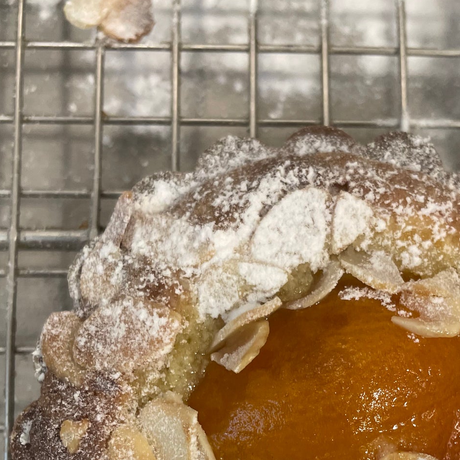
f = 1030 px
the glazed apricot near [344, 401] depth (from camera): 0.138 meters
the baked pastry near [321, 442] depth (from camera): 0.139 meters
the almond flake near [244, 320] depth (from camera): 0.143 meters
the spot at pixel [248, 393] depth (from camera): 0.141 meters
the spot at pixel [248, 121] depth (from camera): 0.190 meters
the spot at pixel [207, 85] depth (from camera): 0.197 meters
